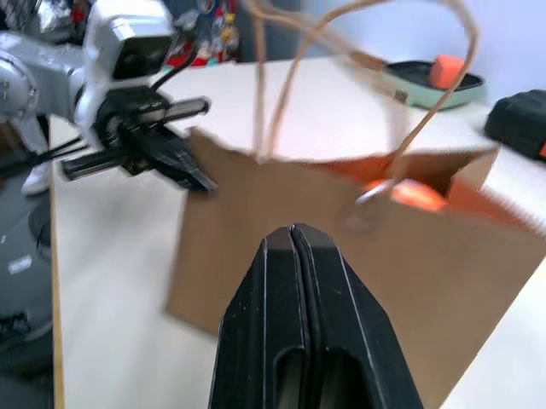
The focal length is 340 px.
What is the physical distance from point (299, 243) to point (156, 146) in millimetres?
176

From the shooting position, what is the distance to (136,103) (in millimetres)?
240

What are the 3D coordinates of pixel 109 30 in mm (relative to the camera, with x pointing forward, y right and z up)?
(204, -98, 106)

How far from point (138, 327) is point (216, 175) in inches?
5.39

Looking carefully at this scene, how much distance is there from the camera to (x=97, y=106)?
0.240 m

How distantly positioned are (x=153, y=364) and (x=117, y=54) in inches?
8.17

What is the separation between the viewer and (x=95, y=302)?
0.269 m

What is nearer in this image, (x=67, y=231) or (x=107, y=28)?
(x=107, y=28)

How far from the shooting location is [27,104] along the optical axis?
0.906 ft

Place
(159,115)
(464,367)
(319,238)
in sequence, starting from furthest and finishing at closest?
(159,115) > (464,367) > (319,238)

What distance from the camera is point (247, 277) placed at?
0.070 m

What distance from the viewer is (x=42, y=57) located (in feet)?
0.874

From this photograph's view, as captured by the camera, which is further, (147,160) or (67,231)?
(67,231)

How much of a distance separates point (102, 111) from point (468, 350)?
0.876 ft

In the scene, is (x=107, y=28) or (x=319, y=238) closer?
(x=319, y=238)

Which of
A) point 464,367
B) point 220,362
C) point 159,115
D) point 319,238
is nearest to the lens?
point 220,362

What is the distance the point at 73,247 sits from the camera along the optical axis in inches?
12.42

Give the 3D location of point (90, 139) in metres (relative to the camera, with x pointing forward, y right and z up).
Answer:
(0.252, -0.136, 0.049)

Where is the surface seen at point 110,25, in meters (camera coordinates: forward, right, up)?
(0.203, -0.097, 0.109)

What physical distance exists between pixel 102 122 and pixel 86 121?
1.7 cm

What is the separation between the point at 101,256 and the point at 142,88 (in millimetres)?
158

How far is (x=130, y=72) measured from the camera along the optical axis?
0.237m

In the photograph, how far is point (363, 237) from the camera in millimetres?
163
